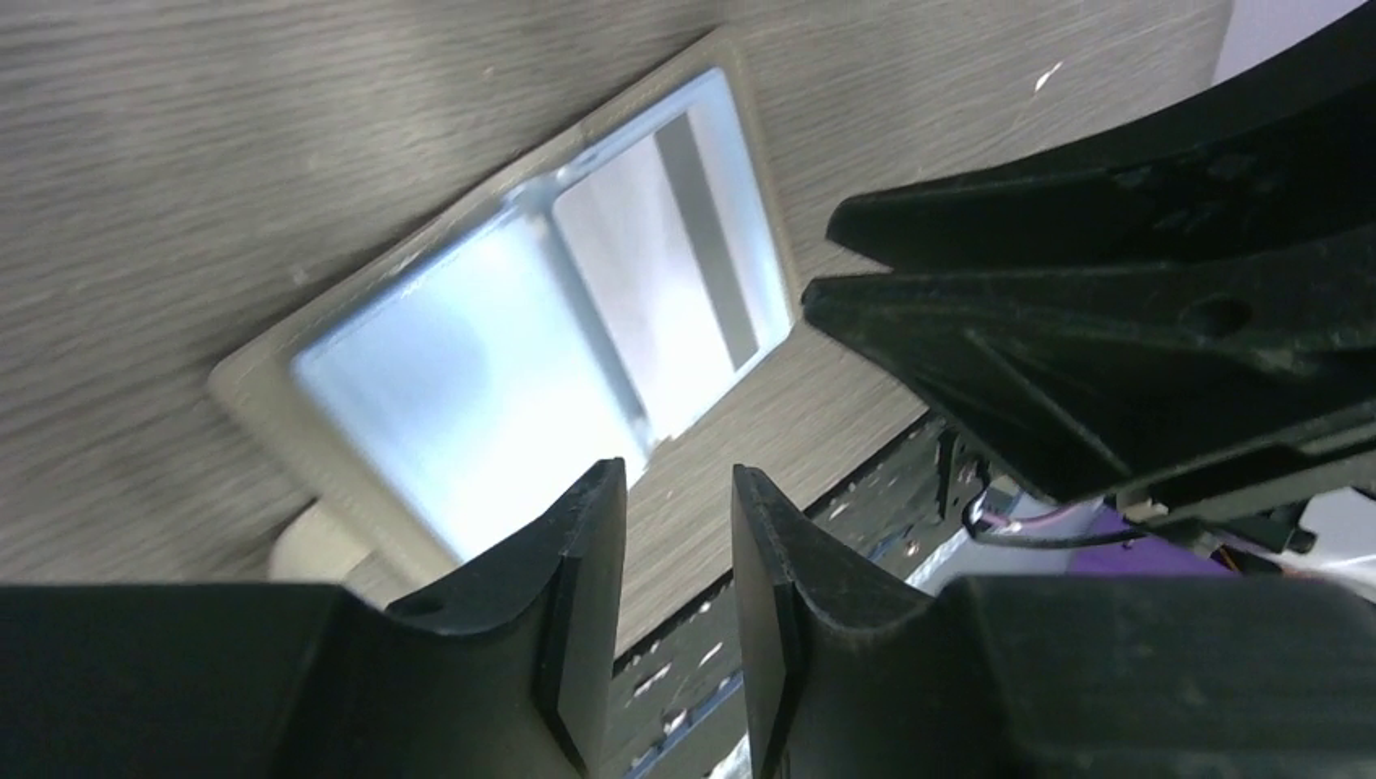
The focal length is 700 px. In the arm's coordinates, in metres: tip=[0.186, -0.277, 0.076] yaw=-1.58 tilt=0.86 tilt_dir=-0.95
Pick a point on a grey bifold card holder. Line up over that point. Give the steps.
Grey bifold card holder: at (528, 348)
Where the gripper would land: (535, 401)
Error right in the picture ≈ -0.001 m
Error up in the picture ≈ 0.015 m
Picture right, in the arm's axes = (cos(yaw), sin(yaw)) = (cos(-1.58), sin(-1.58)) = (-0.009, -1.000)
Picture up, in the arm's axes = (-sin(yaw), cos(yaw)) = (1.000, -0.009)
Move = error right × picture right + error up × picture up = -0.001 × (-0.009, -1.000) + 0.015 × (1.000, -0.009) = (0.015, 0.001) m
Target = tip + move = (0.186, -0.277) + (0.015, 0.001) = (0.201, -0.276) m
Length of the move = √(0.015² + 0.001²) = 0.015 m
Already lined up (within 0.02 m)? 0.015 < 0.02, so yes
